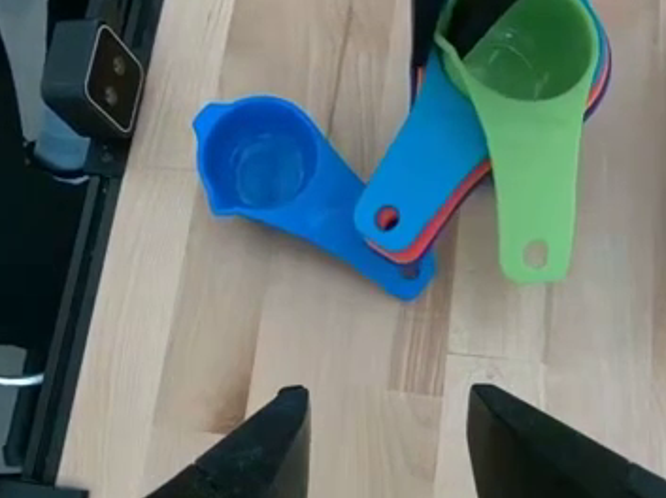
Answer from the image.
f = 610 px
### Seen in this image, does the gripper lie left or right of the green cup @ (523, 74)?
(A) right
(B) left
(B) left

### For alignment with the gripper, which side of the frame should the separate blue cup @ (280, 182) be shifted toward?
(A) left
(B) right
(B) right

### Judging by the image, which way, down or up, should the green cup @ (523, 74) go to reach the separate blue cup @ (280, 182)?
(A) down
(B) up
(A) down

